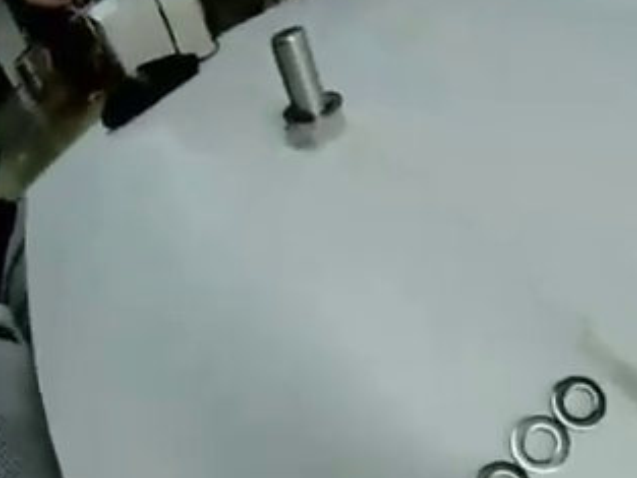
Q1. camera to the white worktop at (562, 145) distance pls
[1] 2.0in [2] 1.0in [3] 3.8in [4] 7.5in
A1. 4

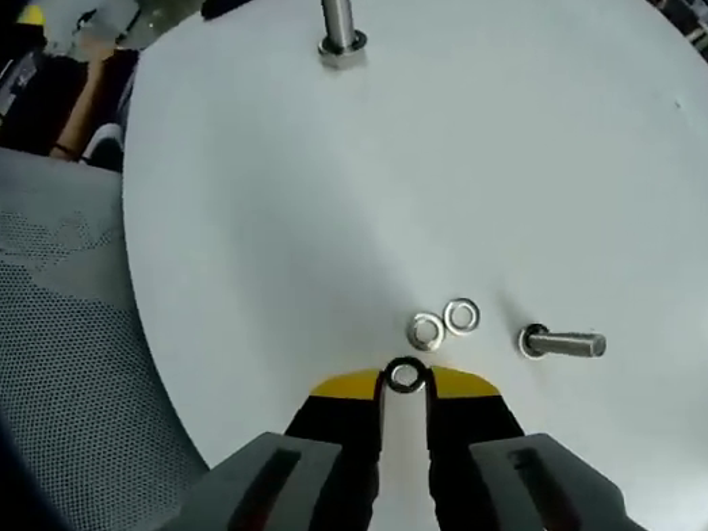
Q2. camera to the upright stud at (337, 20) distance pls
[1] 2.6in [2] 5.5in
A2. 2

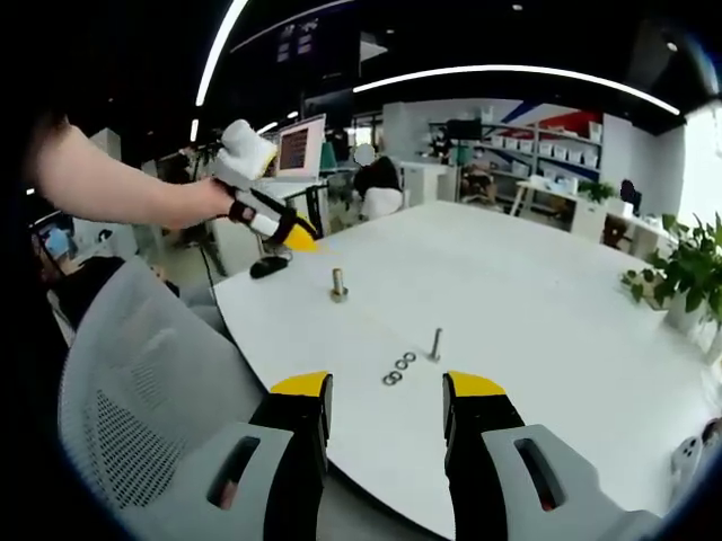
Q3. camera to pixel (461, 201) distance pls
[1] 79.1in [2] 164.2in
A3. 2

